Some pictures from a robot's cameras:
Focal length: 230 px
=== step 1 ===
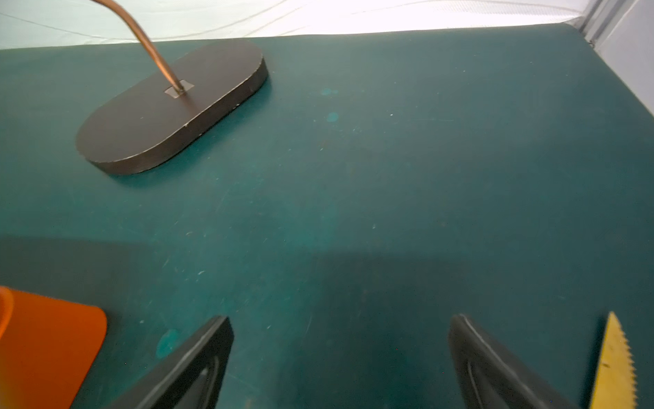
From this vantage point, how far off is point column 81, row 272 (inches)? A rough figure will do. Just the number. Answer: 7
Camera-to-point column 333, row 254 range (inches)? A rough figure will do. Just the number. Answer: 7
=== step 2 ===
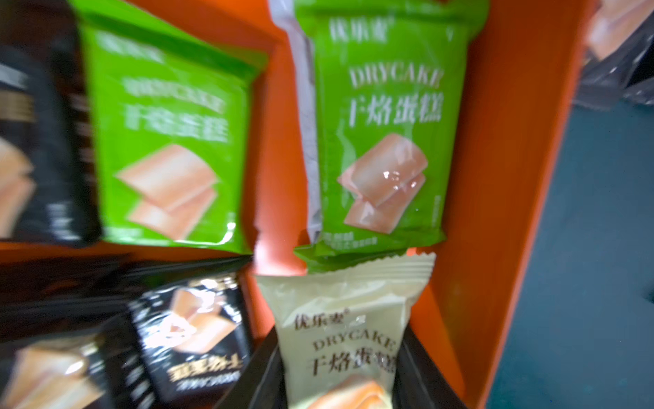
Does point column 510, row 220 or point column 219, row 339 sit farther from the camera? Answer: point column 219, row 339
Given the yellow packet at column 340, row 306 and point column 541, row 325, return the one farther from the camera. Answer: point column 541, row 325
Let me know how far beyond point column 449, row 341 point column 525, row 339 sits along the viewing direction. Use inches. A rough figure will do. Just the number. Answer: 3
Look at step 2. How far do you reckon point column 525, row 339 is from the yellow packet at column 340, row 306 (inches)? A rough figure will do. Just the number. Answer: 7
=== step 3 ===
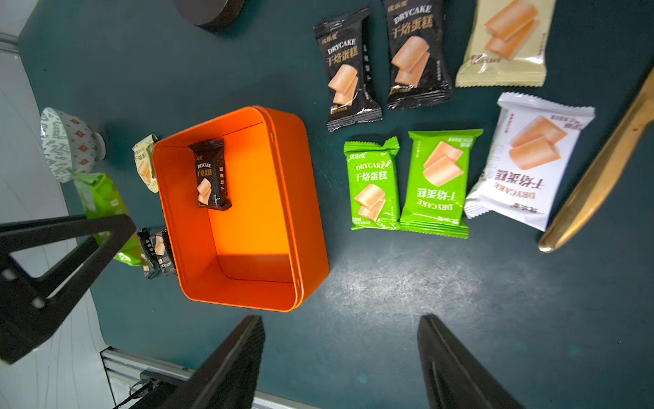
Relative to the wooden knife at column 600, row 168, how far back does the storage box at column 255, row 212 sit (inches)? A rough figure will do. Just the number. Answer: 6
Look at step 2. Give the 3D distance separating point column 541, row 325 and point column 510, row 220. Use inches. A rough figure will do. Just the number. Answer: 6
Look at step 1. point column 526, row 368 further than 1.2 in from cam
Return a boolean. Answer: True
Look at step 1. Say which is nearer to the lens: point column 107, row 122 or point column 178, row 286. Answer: point column 178, row 286
